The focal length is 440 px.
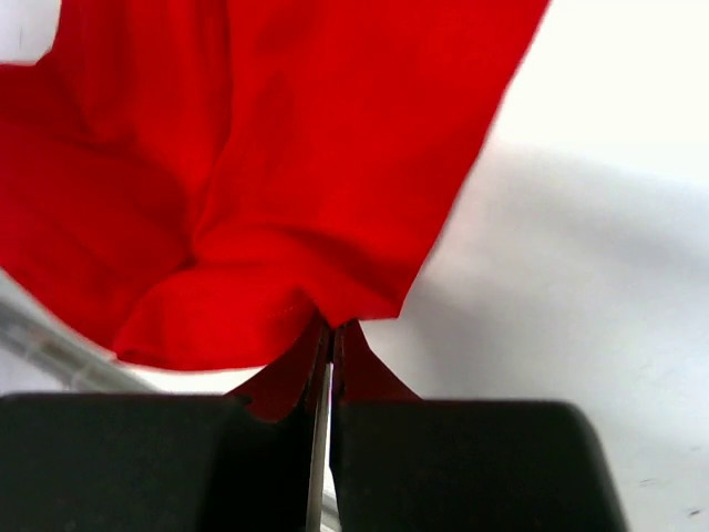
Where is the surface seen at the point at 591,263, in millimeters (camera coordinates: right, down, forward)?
(95, -4, 173)

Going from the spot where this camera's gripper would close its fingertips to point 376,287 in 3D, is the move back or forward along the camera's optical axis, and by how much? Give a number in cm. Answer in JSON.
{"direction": "forward", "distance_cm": 4.4}

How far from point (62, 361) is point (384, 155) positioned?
1.030 ft

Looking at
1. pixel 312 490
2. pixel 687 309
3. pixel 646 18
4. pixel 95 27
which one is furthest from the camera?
pixel 95 27

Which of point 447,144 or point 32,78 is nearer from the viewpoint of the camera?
point 447,144

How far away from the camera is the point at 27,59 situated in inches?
9.94

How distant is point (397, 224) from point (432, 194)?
0.065 feet

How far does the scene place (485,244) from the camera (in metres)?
0.187

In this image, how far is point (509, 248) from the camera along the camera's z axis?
0.184m

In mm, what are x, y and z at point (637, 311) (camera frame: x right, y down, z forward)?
(114, 16, 173)

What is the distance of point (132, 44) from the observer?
21.4 cm

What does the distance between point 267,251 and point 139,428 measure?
0.170 metres

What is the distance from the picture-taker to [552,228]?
0.175 meters

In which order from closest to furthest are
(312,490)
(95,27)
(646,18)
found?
1. (312,490)
2. (646,18)
3. (95,27)

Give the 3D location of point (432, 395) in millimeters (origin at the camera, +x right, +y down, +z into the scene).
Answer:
(40, 63, 222)

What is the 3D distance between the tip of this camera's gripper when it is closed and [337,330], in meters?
0.029

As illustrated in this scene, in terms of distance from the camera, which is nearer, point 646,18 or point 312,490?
point 312,490

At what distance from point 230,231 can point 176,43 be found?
0.304 feet

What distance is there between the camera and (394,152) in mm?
182

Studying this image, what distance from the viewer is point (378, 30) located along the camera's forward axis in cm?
17.3

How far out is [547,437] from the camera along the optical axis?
32 mm

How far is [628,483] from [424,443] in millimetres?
222

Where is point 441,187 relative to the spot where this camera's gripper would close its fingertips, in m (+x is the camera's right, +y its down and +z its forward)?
(0.042, -0.052, 0.032)

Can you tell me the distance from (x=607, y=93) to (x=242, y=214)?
0.521 feet

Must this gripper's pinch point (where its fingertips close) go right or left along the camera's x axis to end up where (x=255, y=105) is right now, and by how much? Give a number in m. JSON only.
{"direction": "left", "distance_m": 0.040}

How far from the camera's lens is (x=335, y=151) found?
0.192 m

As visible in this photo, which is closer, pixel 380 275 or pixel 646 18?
pixel 646 18
